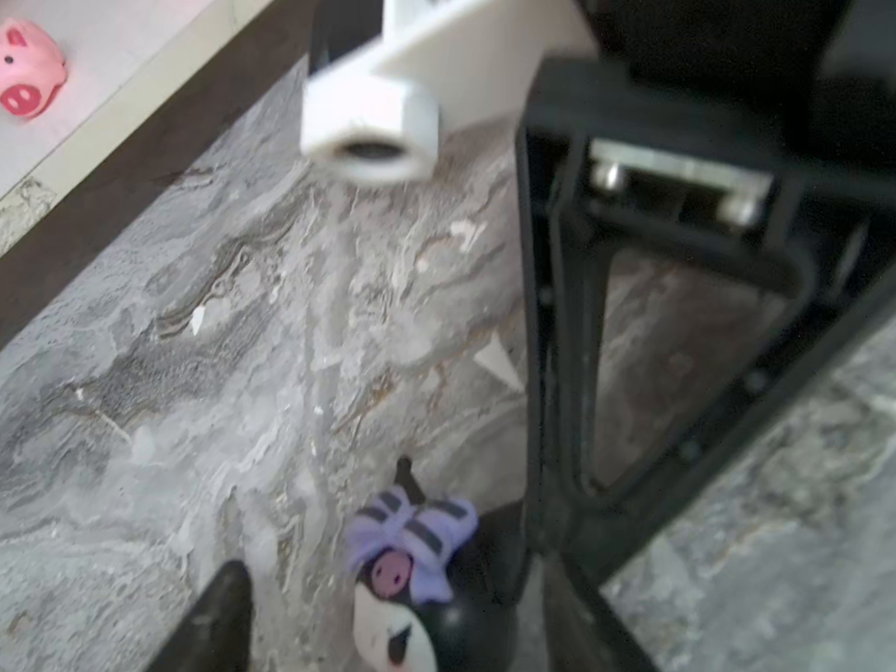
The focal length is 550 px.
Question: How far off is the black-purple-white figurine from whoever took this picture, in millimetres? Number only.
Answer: 107

